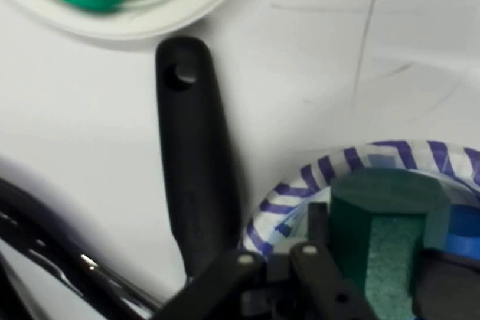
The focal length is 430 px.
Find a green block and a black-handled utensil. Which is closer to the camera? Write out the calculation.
Green block: pixel (388, 202), depth ≈ 13.7 cm
Black-handled utensil: pixel (197, 155), depth ≈ 19.7 cm
Comparison: 13.7 < 19.7
Closer: green block
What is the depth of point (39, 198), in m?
0.251
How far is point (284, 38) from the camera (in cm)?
19.5
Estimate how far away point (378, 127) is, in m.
0.206
